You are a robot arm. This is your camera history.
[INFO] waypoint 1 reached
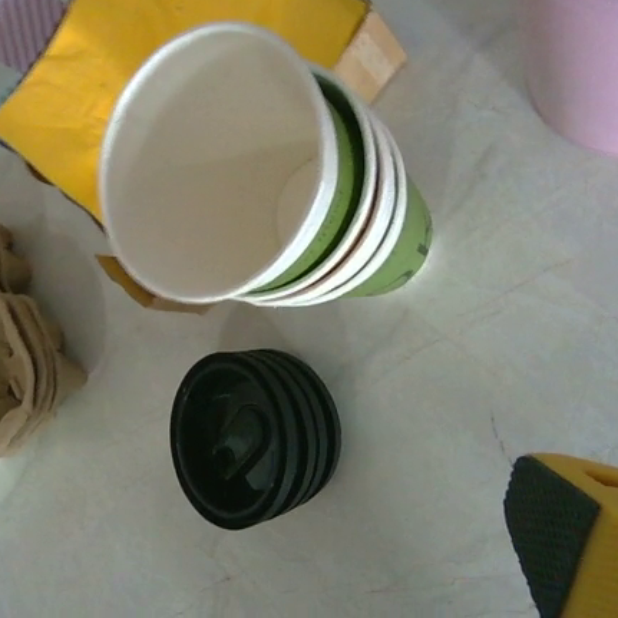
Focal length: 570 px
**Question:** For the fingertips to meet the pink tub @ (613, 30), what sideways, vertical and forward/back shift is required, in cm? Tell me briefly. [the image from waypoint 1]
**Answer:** 11cm to the right, 6cm up and 11cm forward in the hand's frame.

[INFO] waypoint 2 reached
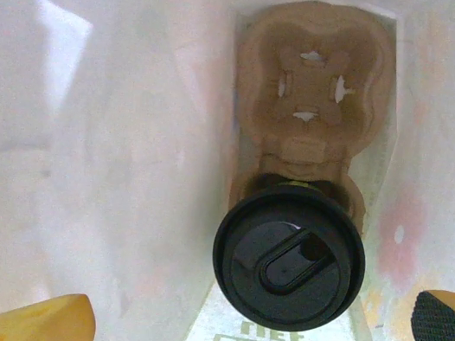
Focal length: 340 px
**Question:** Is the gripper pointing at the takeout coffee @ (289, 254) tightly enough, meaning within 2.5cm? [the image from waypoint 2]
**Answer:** No

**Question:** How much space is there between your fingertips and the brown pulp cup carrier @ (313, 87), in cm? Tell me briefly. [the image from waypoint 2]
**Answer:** Something like 23cm.

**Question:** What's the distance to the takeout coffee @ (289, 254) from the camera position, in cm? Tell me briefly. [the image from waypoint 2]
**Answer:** Roughly 19cm from the viewpoint.

